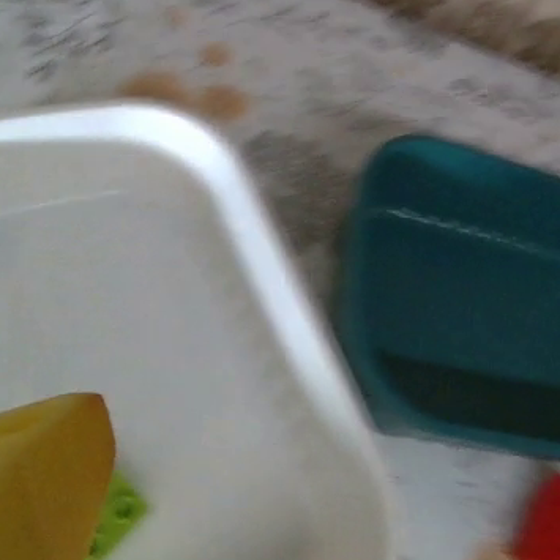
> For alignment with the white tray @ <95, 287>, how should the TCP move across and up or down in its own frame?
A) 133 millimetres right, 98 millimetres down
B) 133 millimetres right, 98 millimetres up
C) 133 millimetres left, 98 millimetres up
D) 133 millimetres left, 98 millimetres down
D) 133 millimetres left, 98 millimetres down
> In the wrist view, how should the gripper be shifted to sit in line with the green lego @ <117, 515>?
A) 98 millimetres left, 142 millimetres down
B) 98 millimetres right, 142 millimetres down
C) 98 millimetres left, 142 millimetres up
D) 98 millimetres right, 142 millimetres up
A) 98 millimetres left, 142 millimetres down
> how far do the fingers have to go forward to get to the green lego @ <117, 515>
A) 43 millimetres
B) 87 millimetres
B) 87 millimetres
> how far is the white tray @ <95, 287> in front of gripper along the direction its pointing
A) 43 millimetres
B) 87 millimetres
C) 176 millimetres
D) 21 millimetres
C) 176 millimetres
